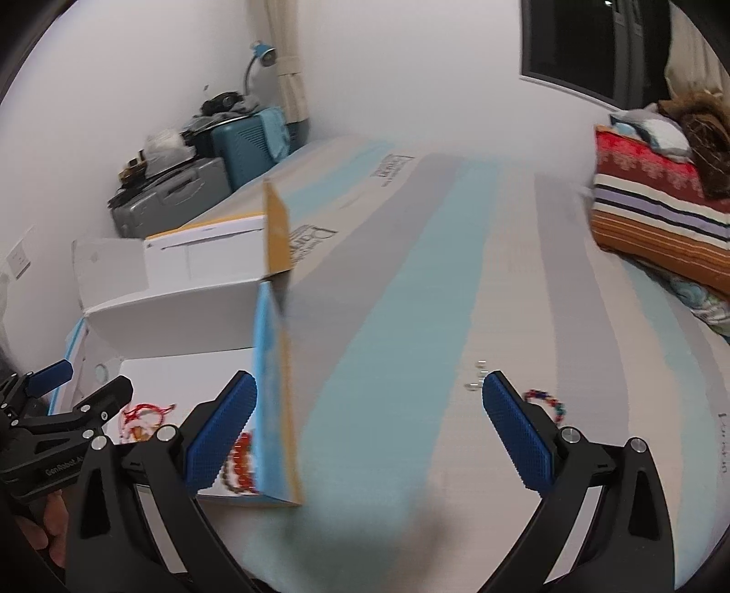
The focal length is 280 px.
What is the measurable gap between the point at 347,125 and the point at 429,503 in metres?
1.38

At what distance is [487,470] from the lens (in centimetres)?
24.8

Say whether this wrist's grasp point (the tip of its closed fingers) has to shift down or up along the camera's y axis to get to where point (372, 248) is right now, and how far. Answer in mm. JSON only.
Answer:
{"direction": "up", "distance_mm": 139}

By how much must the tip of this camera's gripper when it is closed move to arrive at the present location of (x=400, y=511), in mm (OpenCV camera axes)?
(28, 181, 95)

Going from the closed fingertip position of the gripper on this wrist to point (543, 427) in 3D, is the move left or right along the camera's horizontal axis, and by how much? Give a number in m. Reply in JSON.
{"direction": "right", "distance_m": 0.051}

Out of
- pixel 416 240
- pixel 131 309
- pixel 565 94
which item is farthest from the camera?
pixel 565 94

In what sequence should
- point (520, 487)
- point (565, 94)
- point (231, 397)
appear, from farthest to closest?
point (565, 94) > point (520, 487) > point (231, 397)

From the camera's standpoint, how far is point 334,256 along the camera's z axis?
0.56m

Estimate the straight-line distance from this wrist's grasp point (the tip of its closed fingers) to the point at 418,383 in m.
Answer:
0.23

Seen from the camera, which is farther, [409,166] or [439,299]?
[409,166]

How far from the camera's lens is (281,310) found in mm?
439

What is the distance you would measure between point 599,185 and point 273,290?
916mm

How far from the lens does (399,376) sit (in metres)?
0.35

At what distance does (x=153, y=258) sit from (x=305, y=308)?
1.262 feet

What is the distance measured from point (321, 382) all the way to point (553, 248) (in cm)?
62.6

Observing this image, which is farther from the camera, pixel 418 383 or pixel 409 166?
pixel 409 166

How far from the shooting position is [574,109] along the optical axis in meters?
0.69

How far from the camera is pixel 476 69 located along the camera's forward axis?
77.5 centimetres

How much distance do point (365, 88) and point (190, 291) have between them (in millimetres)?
1161

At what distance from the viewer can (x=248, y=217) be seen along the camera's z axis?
19.70 inches

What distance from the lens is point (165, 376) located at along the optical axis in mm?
332

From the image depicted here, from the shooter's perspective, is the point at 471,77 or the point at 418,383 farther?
the point at 471,77

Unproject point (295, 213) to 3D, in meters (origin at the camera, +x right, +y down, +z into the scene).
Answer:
(-0.211, -0.230, 0.727)

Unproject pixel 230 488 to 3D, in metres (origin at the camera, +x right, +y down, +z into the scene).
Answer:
(-0.159, 0.213, 0.230)

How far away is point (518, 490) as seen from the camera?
8.85 inches

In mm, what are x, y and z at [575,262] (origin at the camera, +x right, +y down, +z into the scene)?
(498, -87, 557)
